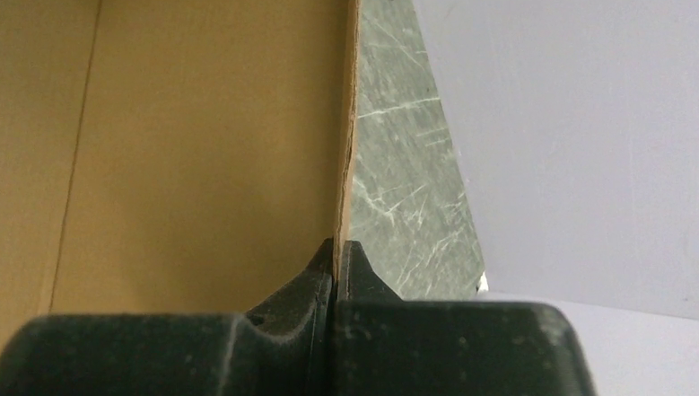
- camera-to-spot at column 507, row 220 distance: 627mm.
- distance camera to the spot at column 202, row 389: 30mm.
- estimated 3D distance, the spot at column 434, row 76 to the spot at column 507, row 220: 259mm.
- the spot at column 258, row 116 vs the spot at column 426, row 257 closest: The spot at column 258, row 116.
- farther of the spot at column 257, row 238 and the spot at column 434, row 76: The spot at column 434, row 76.
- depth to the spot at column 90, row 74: 197mm.
